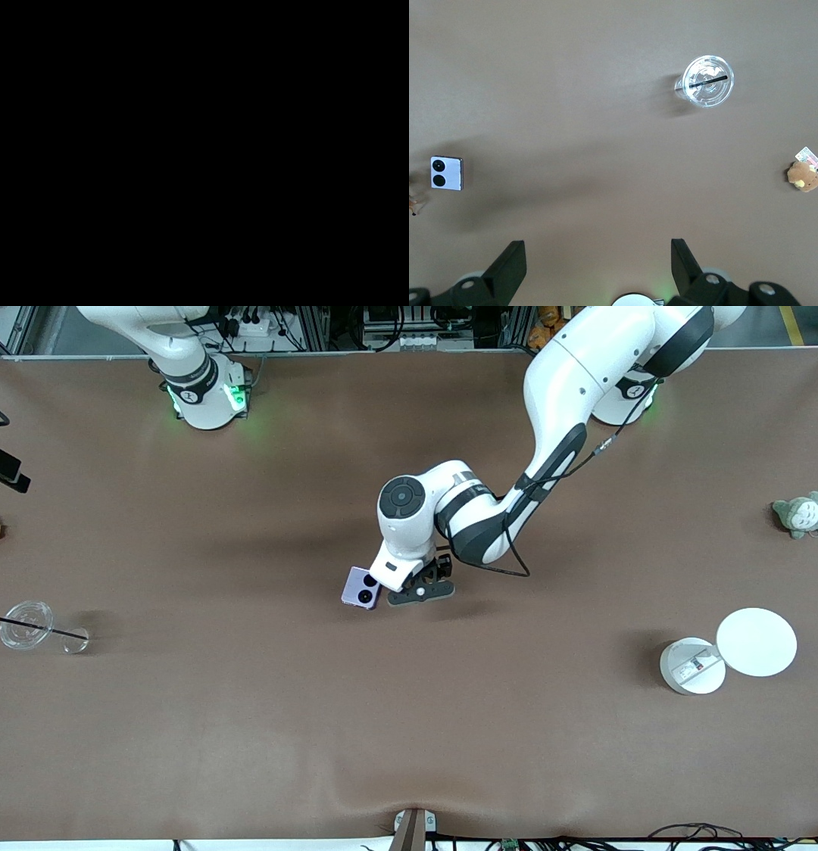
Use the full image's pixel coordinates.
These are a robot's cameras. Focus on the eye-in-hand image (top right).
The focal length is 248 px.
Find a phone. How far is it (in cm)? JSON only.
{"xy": [446, 173], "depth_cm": 61.9}
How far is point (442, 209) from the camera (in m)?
0.659
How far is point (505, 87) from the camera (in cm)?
59.9
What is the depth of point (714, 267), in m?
0.695
